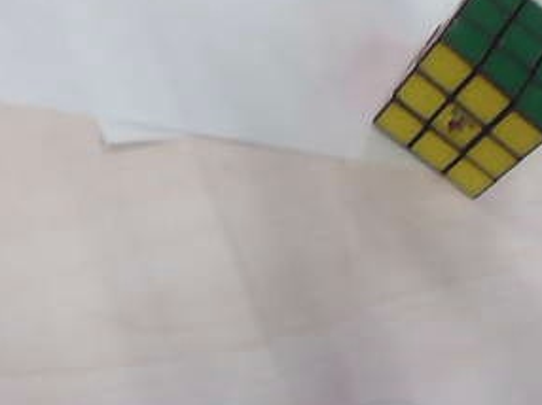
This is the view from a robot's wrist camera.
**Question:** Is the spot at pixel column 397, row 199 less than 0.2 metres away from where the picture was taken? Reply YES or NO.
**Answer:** NO

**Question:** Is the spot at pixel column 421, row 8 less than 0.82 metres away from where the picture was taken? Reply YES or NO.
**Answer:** YES

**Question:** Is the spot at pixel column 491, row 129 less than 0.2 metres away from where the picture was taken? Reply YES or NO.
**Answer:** NO

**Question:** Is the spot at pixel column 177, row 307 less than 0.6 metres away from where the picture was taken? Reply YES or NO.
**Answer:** YES

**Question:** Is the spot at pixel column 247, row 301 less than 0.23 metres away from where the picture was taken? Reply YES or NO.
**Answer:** NO

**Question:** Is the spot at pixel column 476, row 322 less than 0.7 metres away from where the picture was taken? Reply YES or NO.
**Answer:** YES

